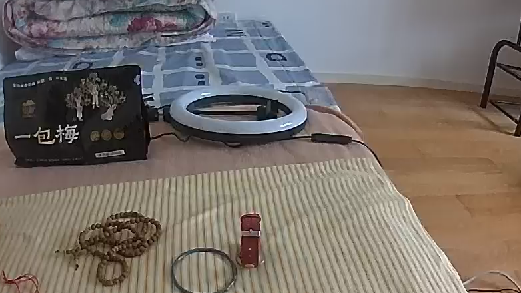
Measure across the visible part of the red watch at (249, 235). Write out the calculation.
Actual span ~ 5.7 cm
Edge pixels: (248, 268), (251, 212)
Span in the image = sqrt((251 - 248)**2 + (268 - 212)**2) = 56 px
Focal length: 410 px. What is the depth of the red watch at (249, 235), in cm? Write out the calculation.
Depth = focal length * actual span / span in the image = 410 * 5.7 / 56 = 41.7 cm
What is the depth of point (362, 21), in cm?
173.0
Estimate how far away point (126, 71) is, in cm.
58.1
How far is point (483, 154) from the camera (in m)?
1.360
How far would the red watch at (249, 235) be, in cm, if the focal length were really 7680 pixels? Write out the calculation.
Depth = focal length * actual span / span in the image = 7680 * 5.7 / 56 = 781.7 cm
